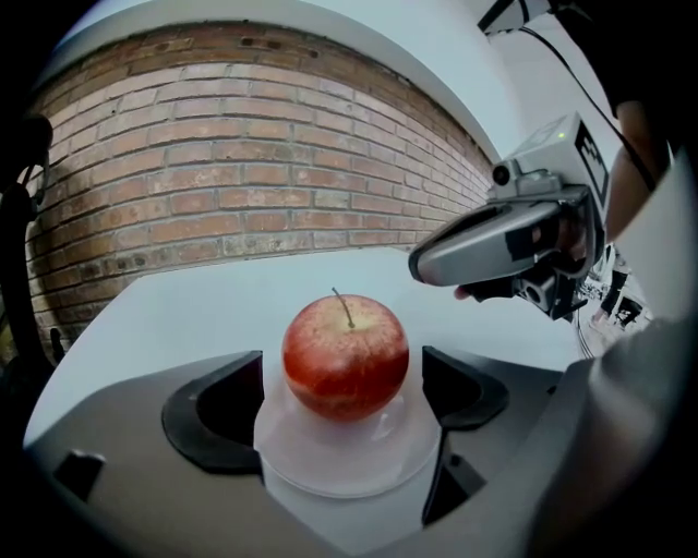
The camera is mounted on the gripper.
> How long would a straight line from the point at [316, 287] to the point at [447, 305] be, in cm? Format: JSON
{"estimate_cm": 23.7}
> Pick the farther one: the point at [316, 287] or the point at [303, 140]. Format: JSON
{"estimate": "point at [303, 140]"}
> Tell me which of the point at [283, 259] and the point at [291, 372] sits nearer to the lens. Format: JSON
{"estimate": "point at [291, 372]"}
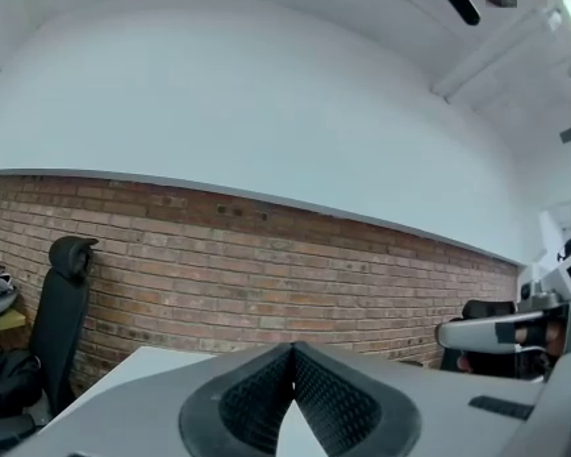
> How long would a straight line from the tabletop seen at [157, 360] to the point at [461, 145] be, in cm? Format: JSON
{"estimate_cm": 239.7}
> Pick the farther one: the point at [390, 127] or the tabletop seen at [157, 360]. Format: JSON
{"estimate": "point at [390, 127]"}
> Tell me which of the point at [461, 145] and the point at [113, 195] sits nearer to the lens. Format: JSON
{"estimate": "point at [113, 195]"}
